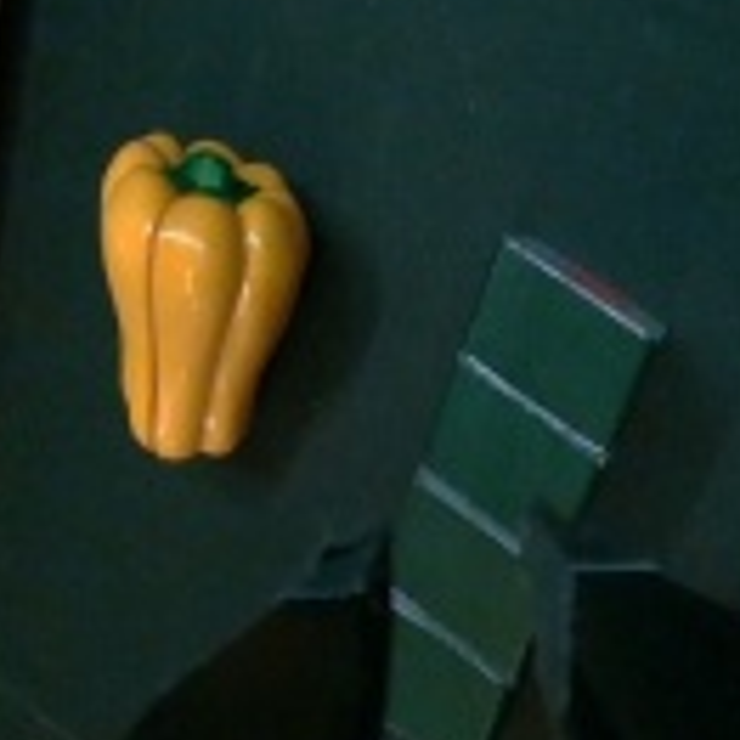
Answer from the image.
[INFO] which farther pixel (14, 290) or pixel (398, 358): pixel (14, 290)
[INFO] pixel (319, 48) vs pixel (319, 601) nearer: pixel (319, 601)
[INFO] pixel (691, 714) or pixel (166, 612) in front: pixel (691, 714)
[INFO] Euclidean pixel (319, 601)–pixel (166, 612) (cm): 17.4
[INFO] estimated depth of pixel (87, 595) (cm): 28.3
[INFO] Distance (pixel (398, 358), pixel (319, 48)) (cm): 6.6
